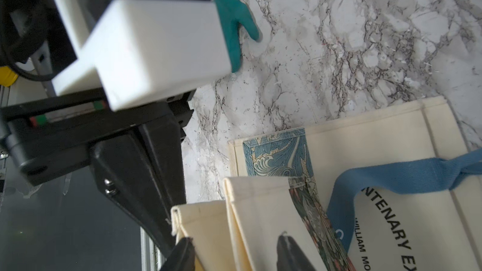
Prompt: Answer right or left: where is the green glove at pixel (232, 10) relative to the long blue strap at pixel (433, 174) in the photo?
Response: Left.

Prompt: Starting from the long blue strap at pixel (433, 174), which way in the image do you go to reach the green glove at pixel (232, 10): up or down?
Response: Up.

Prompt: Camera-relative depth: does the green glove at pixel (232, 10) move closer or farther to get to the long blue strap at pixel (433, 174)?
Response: Closer.

